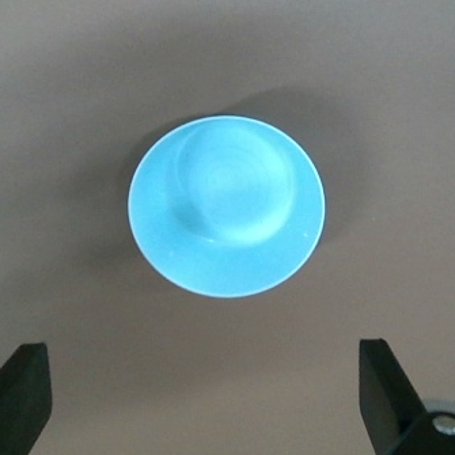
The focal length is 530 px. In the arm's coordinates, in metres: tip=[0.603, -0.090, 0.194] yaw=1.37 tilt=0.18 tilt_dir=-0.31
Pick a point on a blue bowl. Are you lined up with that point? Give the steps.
Blue bowl: at (226, 198)
Going straight down, the gripper lands at: (226, 157)
Offset right in the image ≈ -0.001 m
Offset up in the image ≈ -0.030 m
Image right, in the arm's axes = (cos(yaw), sin(yaw)) = (cos(1.37), sin(1.37)) = (0.199, 0.980)
Image up, in the arm's axes = (-sin(yaw), cos(yaw)) = (-0.980, 0.199)
Move = offset right · image right + offset up · image up = -0.001 · (0.199, 0.980) + (-0.030) · (-0.980, 0.199) = (0.029, -0.007) m
Target = tip + move = (0.603, -0.090) + (0.029, -0.007) = (0.632, -0.097) m
Length of the move = √(0.029² + (-0.007)²) = 0.030 m
Lined up (within 0.02 m)? 0.030 ≥ 0.02, so no
